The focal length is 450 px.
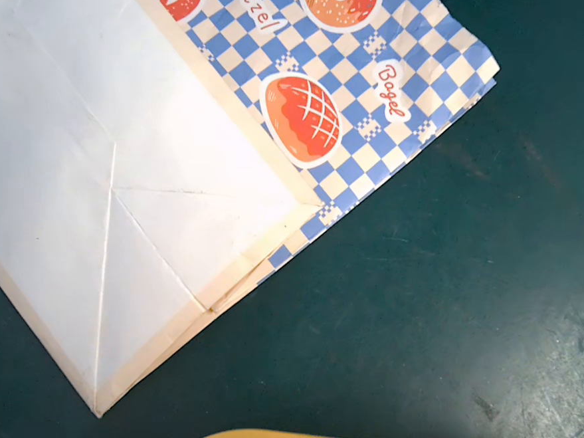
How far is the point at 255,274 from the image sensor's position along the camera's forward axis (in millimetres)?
233

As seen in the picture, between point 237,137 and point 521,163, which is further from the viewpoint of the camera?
point 521,163

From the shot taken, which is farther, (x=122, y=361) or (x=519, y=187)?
(x=519, y=187)

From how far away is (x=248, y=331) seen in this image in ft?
0.76

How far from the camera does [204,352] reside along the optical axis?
0.750 ft

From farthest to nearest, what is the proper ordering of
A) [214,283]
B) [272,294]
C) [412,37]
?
[412,37] → [272,294] → [214,283]

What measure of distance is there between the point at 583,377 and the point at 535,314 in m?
0.04

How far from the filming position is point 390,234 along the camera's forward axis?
0.24 m

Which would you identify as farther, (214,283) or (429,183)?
(429,183)

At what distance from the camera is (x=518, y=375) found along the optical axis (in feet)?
0.72

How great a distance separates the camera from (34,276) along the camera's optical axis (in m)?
0.23

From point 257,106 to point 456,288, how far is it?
146mm

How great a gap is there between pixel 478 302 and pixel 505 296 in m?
0.02

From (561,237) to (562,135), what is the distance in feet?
0.20

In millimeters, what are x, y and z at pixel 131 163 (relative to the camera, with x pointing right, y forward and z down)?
(-77, 230, -23)

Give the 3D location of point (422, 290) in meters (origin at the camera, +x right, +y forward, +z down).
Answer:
(0.071, 0.233, 0.037)

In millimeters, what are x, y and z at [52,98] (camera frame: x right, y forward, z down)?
(-118, 244, -55)

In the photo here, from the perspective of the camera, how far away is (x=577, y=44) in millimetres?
272

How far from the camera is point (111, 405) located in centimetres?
22.2

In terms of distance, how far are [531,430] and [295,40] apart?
0.24 m

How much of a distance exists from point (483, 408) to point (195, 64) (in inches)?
8.67

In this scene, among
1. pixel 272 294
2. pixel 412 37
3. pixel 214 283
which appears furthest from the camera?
pixel 412 37

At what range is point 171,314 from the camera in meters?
0.21
